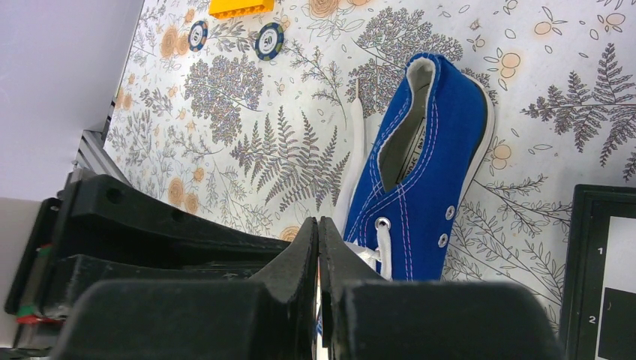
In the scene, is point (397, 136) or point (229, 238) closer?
point (229, 238)

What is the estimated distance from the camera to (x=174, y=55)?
17.98 inches

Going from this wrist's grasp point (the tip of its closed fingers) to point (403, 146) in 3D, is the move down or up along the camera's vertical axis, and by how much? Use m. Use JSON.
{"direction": "up", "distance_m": 0.041}

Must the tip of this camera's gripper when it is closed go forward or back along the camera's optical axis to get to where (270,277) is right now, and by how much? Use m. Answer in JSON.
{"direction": "back", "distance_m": 0.070}

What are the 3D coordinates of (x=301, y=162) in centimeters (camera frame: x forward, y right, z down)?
(30.9, -1.8, -2.0)

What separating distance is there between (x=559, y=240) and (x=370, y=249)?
112 mm

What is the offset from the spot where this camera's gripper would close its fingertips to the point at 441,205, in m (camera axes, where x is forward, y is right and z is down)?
(0.034, 0.069, -0.006)

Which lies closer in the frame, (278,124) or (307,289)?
(307,289)

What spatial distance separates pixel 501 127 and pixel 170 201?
0.402 metres

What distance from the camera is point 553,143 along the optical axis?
19.4 cm

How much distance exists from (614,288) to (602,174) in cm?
6.2

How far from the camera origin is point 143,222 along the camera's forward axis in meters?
0.151

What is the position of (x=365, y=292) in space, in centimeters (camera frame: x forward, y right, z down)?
(3.3, 0.5, 1.1)

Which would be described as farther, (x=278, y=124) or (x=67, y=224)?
(x=278, y=124)

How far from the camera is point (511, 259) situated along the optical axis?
204 millimetres

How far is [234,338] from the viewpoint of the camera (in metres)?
0.031

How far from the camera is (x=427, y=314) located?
0.105 ft

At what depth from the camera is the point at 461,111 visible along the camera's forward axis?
17.8cm

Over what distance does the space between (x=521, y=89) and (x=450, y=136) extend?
0.073 metres

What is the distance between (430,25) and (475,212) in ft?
0.468

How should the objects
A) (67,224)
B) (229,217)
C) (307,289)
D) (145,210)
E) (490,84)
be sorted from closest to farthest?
(307,289) < (67,224) < (145,210) < (490,84) < (229,217)

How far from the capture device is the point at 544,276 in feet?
0.635

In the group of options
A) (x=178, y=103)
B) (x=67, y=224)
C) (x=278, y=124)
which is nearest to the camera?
(x=67, y=224)

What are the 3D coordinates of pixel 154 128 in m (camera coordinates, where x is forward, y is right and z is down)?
(0.478, -0.246, -0.082)

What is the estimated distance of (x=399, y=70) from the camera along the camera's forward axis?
0.839 ft

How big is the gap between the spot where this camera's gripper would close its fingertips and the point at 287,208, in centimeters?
17.0

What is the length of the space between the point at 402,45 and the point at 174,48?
350mm
